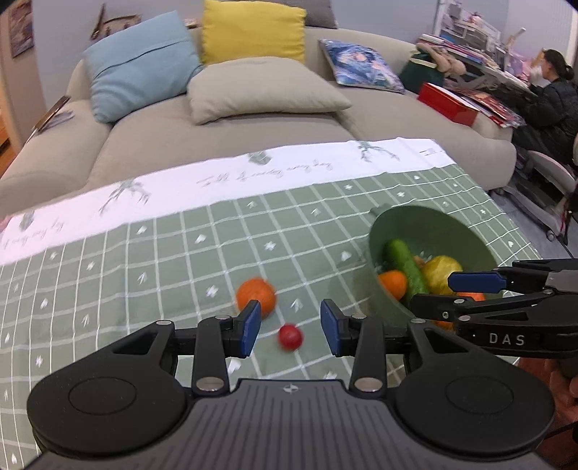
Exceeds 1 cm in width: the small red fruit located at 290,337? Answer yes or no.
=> Yes.
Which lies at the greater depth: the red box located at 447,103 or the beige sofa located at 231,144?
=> The red box.
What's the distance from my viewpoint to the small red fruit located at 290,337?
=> 277 mm.
